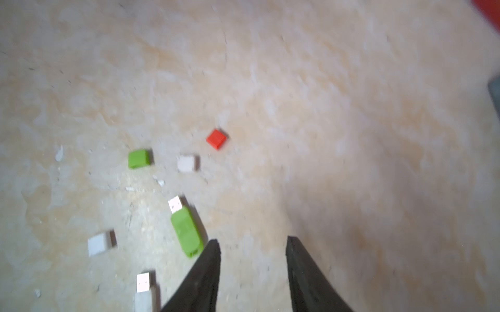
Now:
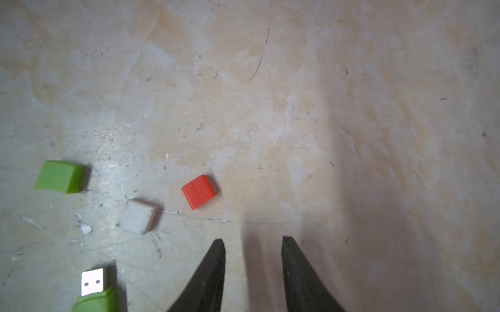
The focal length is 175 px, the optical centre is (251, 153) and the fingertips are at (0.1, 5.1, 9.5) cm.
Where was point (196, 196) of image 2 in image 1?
[216, 142]
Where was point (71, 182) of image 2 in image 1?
[146, 158]
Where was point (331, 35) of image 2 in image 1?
[264, 20]
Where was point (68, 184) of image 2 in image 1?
[144, 159]
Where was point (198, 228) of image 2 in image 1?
[223, 160]
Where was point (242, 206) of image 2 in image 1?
[244, 139]
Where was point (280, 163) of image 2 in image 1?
[258, 107]
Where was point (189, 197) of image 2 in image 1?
[212, 143]
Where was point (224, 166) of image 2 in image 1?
[226, 121]
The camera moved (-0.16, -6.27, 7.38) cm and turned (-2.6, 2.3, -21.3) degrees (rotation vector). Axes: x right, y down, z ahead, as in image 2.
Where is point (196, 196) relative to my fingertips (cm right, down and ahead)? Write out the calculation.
Match in image 1: (216, 142)
Lens distortion: small
Corrected for the turn = (216, 142) rotated by (2.6, -2.3, 21.3) degrees = (217, 121)
Disparity in y = 121 − 196 = -75 px
Pixels from centre = 121 − 153 = -32 px
Depth = (focal length × move down − pixels from centre × move ahead) ÷ disparity = (175 × (-6.27) − (-32) × 7.38) ÷ (-75) = (-1097.25 − (-236.16)) ÷ (-75) = -861.09 ÷ (-75) = 11.5 cm
Right of the camera = (x − centre x) × depth ÷ focal length = (196 − 251) × 11.5 ÷ 175 = -3.6 cm
Down from the camera = (y − centre y) × depth ÷ focal length = (196 − 153) × 11.5 ÷ 175 = 2.8 cm
From the fingertips = (right, down, depth) − fingertips = (-3.6, 2.8, 11.5) − (0.1, 5.1, 9.5) = (-3.7, -2.3, 2.0) cm
Between the fingers? no
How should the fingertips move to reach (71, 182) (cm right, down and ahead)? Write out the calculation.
Match in image 1: (146, 158)
Lens distortion: small
Corrected for the turn = (146, 158) rotated by (2.6, -2.3, 21.3) degrees = (143, 109)
Disparity in y = 109 − 182 = -73 px
Pixels from centre = 109 − 153 = -44 px
Depth = (focal length × move down − pixels from centre × move ahead) ÷ disparity = (175 × (-6.27) − (-44) × 7.38) ÷ (-73) = (-1097.25 − (-324.72)) ÷ (-73) = -772.53 ÷ (-73) = 10.6 cm
Right of the camera ≈ -11.0 cm
Down from the camera ≈ 1.6 cm
From the fingertips = (right, down, depth) − fingertips = (-11.0, 1.6, 10.6) − (0.1, 5.1, 9.5) = (-11.1, -3.5, 1.1) cm
Between the fingers? no
